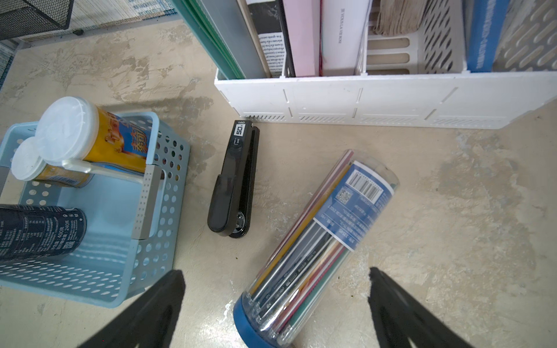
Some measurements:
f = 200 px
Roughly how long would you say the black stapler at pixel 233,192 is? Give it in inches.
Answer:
5.6 inches
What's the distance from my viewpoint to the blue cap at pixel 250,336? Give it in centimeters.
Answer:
18.2 centimeters
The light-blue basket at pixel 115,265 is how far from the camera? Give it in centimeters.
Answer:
30.5 centimeters
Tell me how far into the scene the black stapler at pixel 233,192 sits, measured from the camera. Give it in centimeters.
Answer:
23.4 centimeters
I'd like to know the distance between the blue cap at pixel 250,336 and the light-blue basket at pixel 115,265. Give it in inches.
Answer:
10.2 inches
